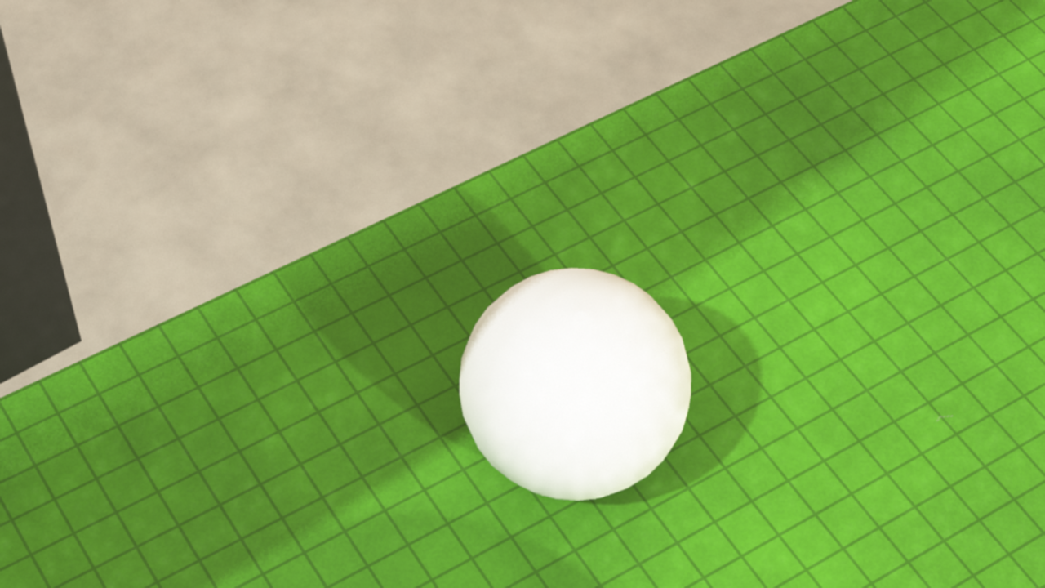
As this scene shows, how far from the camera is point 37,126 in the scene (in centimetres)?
139.8

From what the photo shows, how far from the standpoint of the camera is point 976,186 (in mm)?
487

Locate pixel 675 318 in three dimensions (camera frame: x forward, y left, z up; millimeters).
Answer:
(461, -35, -5)

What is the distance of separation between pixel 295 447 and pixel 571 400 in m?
0.072

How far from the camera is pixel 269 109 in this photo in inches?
55.60

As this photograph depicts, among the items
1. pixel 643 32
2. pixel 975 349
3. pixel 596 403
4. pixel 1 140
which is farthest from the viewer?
pixel 643 32

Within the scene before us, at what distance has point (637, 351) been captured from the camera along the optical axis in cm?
40.2

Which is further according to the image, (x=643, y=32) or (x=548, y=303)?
(x=643, y=32)

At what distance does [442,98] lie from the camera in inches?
55.99

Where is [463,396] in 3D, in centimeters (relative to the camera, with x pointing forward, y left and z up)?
(41.5, 1.2, -2.1)

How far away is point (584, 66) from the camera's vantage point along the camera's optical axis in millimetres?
1443

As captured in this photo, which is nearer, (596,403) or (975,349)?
(596,403)

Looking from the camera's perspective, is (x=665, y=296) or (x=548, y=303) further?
(x=665, y=296)

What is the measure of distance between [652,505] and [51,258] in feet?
0.564

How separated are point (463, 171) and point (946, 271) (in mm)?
926

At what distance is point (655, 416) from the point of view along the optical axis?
404mm

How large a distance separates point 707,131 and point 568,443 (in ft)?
0.401

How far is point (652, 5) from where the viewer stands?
1481 millimetres

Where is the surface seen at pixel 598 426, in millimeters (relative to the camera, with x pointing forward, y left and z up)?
(399, -15, -26)

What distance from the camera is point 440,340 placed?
456mm

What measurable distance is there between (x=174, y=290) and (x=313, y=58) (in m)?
0.219

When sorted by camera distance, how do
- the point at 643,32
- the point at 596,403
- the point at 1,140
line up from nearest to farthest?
1. the point at 1,140
2. the point at 596,403
3. the point at 643,32
